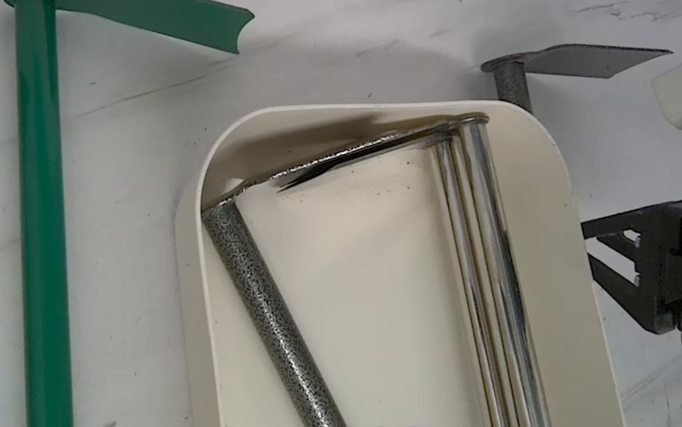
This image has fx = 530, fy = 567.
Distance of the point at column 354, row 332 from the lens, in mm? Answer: 369 millimetres
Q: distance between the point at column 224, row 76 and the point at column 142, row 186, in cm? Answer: 9.1 centimetres
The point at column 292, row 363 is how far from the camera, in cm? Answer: 32.5 centimetres
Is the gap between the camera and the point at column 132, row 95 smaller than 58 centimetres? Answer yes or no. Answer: yes
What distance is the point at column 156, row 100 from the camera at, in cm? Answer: 31.5 centimetres
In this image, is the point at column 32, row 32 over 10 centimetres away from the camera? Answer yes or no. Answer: yes
